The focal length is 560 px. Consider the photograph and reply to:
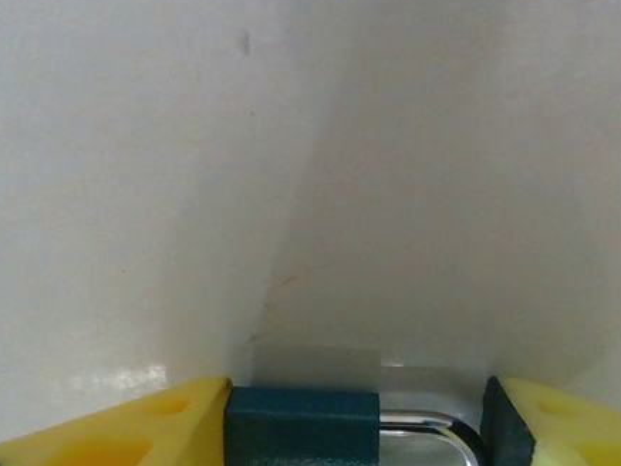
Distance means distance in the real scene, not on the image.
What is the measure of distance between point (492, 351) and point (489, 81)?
0.141ft

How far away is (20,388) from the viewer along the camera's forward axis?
0.339ft

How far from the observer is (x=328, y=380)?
95mm

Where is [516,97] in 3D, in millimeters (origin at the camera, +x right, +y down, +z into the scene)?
(28, -19, 74)

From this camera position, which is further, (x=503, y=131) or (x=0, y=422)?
(x=0, y=422)

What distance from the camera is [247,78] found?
0.08m

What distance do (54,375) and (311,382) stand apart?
45 mm

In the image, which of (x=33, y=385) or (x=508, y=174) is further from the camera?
(x=33, y=385)

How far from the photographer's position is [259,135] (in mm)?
81

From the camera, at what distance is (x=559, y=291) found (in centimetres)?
8.3

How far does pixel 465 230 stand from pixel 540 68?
0.99 inches

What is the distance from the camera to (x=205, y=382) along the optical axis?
90mm

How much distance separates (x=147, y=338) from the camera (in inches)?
3.78

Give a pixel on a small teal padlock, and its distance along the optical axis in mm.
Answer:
(303, 455), 88 mm

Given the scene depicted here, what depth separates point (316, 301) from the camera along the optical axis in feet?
0.29

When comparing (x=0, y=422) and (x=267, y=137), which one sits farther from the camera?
(x=0, y=422)

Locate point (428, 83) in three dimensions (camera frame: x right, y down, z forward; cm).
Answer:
(1.6, -2.1, 7.5)
